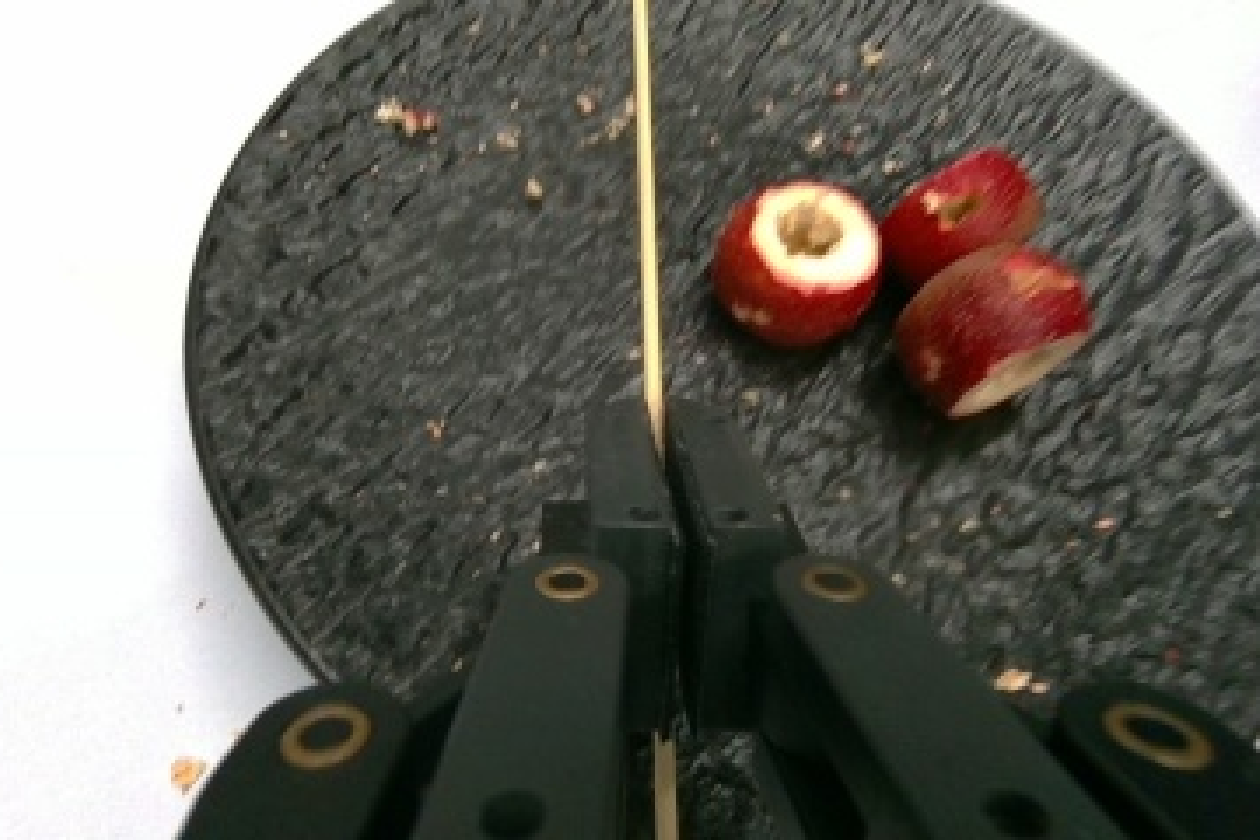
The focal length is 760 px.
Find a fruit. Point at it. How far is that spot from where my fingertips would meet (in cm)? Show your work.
Where the fingertips would meet: at (642, 470), depth ~ 11.4 cm
Fruit: at (796, 264), depth ~ 13.7 cm
Forward = object depth - fingertip depth = 13.7 - 11.4 = 2.3 cm
Right of the fingertips ~ 3.0 cm
Down from the fingertips ~ -3.6 cm
Distance = sqrt(forward**2 + right**2 + down**2) = sqrt(2.3**2 + 3.0**2 + (-3.6)**2) = 5.2 cm
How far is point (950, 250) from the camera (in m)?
0.140
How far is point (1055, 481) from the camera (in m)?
0.137
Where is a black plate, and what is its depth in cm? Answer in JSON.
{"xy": [1090, 523], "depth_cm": 13.2}
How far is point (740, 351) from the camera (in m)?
0.150
